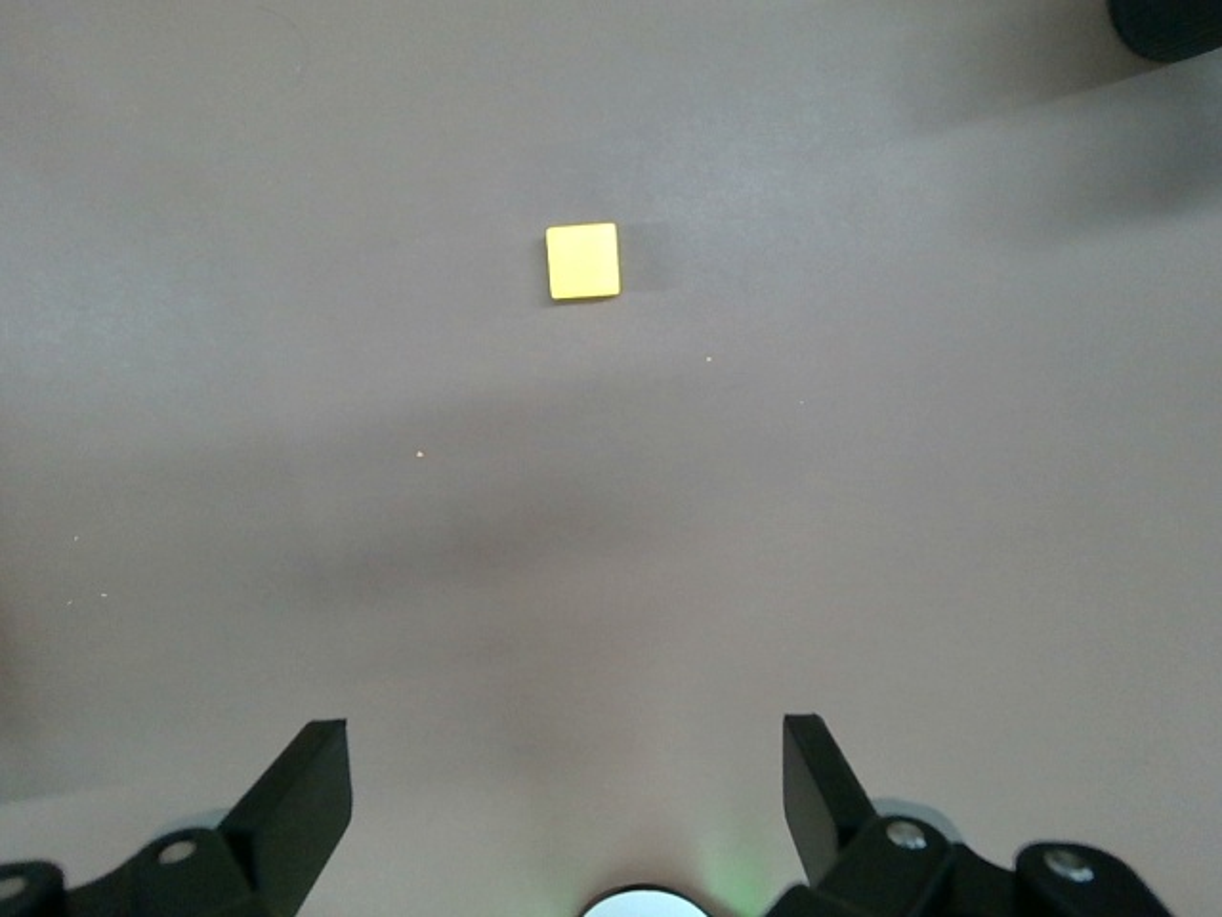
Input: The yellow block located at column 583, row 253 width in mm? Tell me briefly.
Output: Maybe 50 millimetres.
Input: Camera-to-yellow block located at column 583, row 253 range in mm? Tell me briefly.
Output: It's roughly 522 millimetres from the lens.
